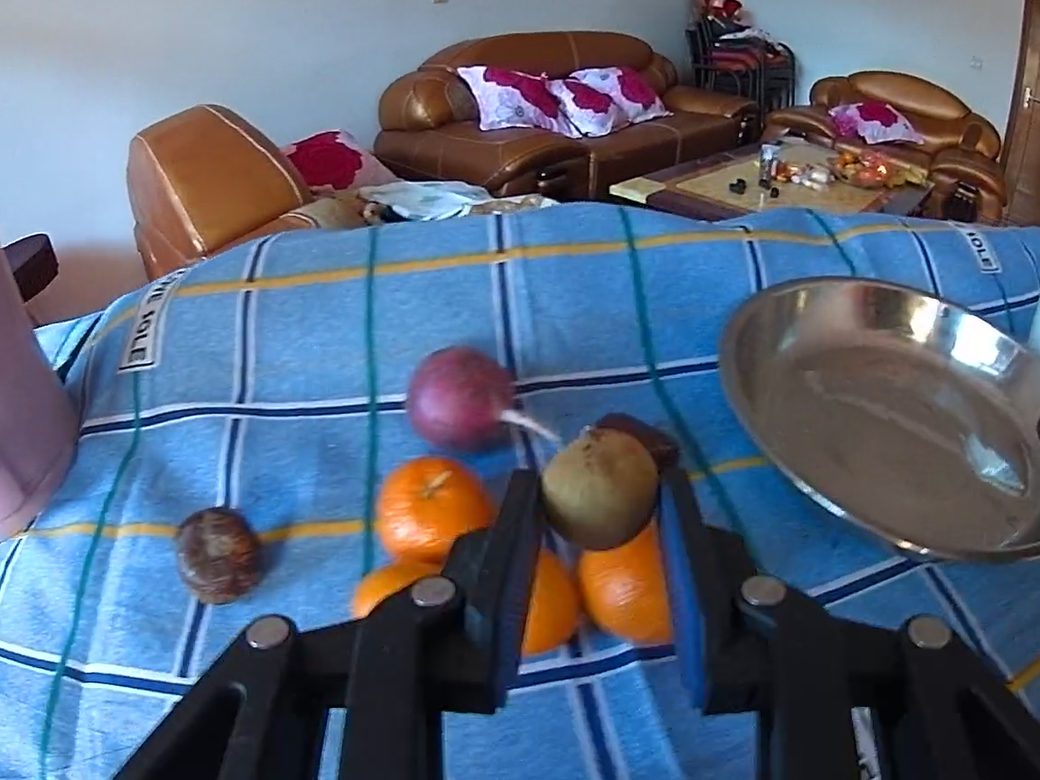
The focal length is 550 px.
If the small tan round fruit @ (601, 482) and the dark brown fruit @ (219, 552) were towed in a line straight toward the camera, would the dark brown fruit @ (219, 552) be in front?
Answer: no
If you removed whichever of the dark brown fruit @ (219, 552) or the small tan round fruit @ (601, 482) is further left in the image, which would remain?
Answer: the small tan round fruit
After a left-right flip of the image, is the dark brown fruit @ (219, 552) to the left or right of the small tan round fruit @ (601, 482)?
Answer: right
